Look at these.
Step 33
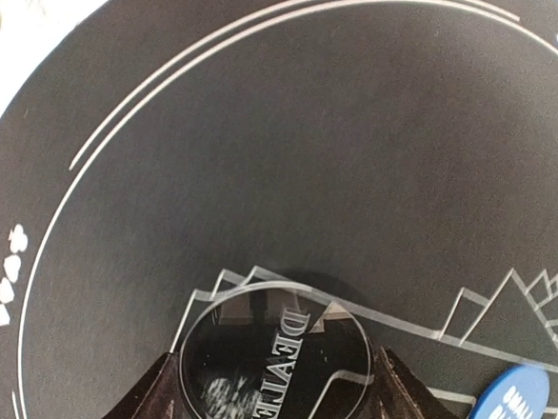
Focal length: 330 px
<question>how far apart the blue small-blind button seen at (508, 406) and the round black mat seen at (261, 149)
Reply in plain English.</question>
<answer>That's roughly 14.6 cm.</answer>
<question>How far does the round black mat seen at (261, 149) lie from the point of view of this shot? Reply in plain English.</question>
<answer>Looks like 10.1 cm.</answer>
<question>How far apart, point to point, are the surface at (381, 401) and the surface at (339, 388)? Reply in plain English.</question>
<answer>Just about 1.5 cm.</answer>
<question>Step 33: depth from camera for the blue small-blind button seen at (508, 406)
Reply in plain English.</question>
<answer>Somewhere near 9.9 cm.</answer>
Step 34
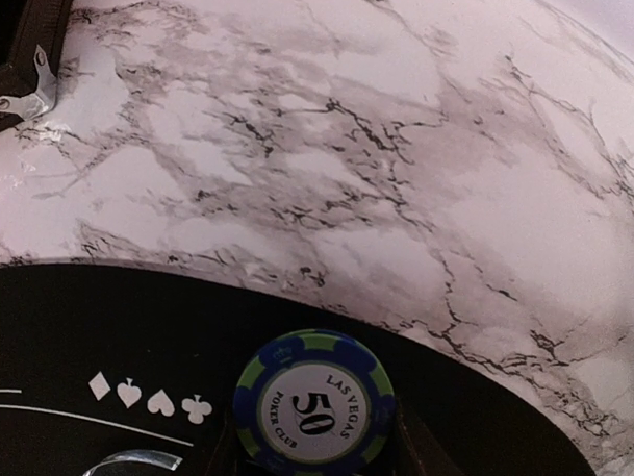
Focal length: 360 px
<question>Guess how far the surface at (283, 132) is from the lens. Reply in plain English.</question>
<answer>It's 11.8 cm away.</answer>
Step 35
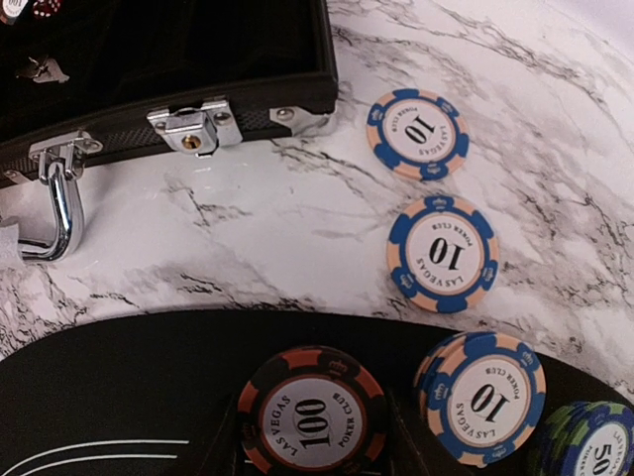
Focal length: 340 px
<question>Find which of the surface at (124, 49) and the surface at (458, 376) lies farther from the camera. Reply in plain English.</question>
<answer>The surface at (124, 49), it's more distant.</answer>
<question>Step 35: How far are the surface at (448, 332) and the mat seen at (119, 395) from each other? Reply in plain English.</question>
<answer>Roughly 11.5 cm.</answer>
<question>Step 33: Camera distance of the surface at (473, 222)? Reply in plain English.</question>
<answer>Close to 10.4 cm.</answer>
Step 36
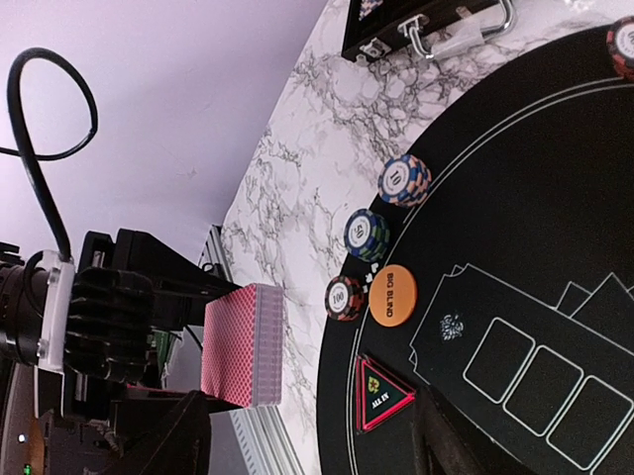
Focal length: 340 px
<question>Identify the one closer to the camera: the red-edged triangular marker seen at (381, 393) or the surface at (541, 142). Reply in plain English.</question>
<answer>Going with the surface at (541, 142).</answer>
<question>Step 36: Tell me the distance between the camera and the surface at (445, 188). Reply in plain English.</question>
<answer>That's 24.1 cm.</answer>
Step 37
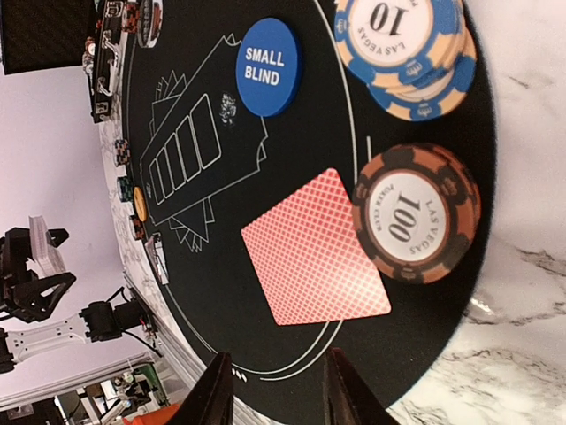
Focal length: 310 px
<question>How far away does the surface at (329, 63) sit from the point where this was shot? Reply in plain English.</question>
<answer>11.0 cm from the camera.</answer>
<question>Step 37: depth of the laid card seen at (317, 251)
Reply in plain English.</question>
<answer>13.8 cm from the camera.</answer>
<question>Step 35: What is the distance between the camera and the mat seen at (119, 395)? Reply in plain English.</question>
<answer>That's 9.9 cm.</answer>
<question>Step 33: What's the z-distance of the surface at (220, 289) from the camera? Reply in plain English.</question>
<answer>9.8 cm or so.</answer>
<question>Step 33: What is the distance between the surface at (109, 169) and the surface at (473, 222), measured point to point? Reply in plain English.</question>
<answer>Looks like 12.7 cm.</answer>
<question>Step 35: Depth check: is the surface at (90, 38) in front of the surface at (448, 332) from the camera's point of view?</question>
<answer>No.</answer>
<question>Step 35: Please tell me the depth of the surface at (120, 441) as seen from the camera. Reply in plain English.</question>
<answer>The depth is 9.5 cm.</answer>
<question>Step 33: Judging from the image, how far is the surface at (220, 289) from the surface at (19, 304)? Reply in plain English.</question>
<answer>I get 7.9 cm.</answer>
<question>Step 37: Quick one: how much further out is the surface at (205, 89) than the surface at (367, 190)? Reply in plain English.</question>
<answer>by 10.0 cm</answer>
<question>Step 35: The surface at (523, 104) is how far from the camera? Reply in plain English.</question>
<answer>Roughly 12.4 cm.</answer>
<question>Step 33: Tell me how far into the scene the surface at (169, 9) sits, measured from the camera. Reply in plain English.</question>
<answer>Roughly 10.2 cm from the viewpoint.</answer>
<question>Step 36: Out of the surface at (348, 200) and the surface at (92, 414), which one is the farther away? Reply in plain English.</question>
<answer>I think the surface at (348, 200).</answer>
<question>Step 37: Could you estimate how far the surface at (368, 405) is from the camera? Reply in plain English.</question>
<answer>It's about 6.1 cm away.</answer>
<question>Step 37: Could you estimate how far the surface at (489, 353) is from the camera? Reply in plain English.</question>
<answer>Its depth is about 8.0 cm.</answer>
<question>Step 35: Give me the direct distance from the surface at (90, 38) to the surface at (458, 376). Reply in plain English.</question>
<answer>approx 22.2 cm</answer>
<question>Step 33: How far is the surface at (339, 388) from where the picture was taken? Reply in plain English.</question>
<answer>9.2 cm or so.</answer>
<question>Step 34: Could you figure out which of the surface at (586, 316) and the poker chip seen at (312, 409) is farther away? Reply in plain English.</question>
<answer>The surface at (586, 316) is the more distant one.</answer>
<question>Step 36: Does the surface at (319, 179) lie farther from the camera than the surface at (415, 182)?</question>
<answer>Yes.</answer>
